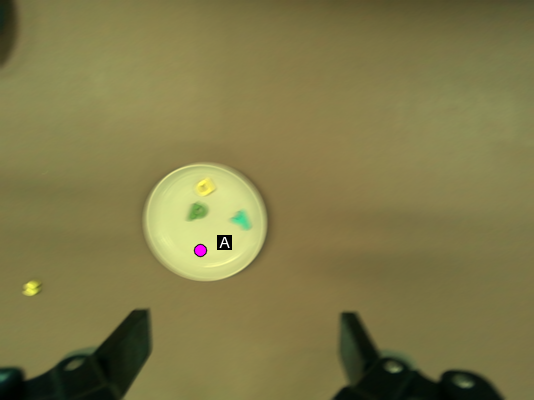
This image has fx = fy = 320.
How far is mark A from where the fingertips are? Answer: 412 mm
